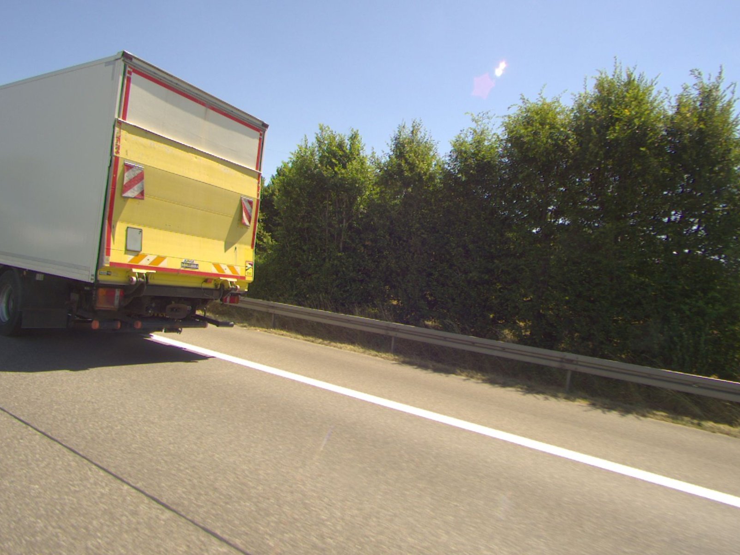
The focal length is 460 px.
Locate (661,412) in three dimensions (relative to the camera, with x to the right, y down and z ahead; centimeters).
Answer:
(599, 266, 908)

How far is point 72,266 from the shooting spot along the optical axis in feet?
20.6

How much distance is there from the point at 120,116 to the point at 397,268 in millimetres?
9052

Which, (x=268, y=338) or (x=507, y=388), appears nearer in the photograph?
(x=507, y=388)

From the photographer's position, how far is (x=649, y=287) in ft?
32.5

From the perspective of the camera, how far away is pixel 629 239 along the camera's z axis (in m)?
10.5

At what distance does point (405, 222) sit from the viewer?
45.6ft

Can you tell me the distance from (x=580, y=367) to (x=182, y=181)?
24.3 ft

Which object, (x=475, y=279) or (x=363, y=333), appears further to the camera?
(x=363, y=333)

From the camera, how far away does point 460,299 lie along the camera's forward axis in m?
12.8

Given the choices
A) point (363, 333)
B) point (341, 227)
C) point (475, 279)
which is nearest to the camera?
point (475, 279)

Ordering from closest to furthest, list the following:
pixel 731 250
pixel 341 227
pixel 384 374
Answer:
1. pixel 384 374
2. pixel 731 250
3. pixel 341 227

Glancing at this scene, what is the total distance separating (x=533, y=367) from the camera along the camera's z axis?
10631 mm

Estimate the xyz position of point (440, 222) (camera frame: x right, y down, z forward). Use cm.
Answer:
(206, -153, 1316)

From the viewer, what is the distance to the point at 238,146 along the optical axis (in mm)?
6557

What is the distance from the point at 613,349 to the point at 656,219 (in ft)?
10.8

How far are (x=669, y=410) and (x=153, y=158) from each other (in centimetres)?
1023

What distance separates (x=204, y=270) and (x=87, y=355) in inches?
99.0

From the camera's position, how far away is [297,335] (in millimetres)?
13101

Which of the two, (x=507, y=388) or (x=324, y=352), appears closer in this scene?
(x=507, y=388)

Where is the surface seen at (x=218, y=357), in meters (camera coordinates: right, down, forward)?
(-2.70, 1.39, 8.26)

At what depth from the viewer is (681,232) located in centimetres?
993

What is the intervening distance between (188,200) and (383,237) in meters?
9.11
